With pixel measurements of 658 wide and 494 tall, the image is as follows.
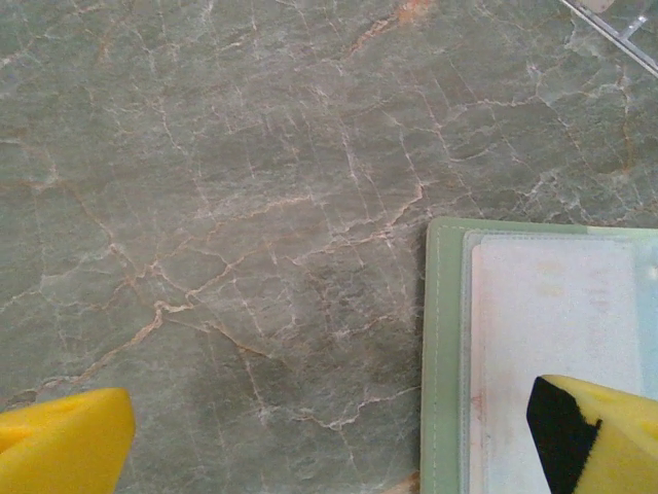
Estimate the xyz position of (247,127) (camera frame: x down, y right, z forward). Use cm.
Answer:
(-4.6, -2.9, 15.5)

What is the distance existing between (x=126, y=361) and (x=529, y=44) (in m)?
0.19

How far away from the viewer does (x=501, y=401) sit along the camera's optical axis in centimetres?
13.7

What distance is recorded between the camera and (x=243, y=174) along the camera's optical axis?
0.15 m

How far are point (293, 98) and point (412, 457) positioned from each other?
0.14m

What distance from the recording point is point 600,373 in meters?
0.14

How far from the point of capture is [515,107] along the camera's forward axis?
15.3 centimetres

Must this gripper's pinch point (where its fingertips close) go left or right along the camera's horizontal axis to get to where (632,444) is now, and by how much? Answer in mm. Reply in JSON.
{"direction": "right", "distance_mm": 47}

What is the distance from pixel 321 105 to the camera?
15.5 centimetres

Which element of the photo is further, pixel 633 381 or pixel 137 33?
pixel 137 33

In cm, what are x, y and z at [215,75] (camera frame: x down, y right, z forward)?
(-6.7, -4.3, 15.8)

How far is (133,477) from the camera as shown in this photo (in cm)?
14.3

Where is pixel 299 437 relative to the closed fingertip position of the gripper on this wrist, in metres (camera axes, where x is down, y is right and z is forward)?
(0.033, -0.010, 0.049)

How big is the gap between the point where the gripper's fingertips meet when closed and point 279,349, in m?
0.06

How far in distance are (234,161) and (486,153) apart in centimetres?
9.5

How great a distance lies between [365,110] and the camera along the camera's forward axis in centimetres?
15.5

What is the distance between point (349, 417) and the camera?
0.14 metres

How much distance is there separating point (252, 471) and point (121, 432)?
0.07 m

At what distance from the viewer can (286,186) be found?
15.2cm

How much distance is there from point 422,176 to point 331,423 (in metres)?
0.10

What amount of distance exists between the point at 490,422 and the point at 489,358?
0.02 metres

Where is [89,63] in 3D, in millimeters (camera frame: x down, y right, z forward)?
(-73, -93, 159)

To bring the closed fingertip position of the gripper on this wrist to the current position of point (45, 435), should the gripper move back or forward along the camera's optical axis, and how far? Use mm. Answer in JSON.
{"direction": "back", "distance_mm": 25}
